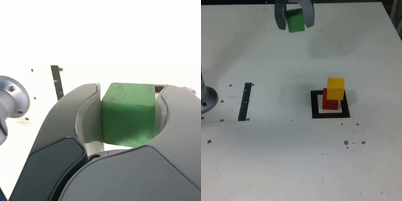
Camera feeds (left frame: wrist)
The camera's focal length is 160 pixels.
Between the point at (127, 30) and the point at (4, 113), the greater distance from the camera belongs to the point at (4, 113).
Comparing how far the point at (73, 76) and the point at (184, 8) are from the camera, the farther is the point at (73, 76).
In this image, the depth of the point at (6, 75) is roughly 35 centimetres.
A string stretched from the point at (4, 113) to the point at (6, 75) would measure 9 centimetres.
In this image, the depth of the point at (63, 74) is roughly 34 centimetres.
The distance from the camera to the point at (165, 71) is 31 centimetres.
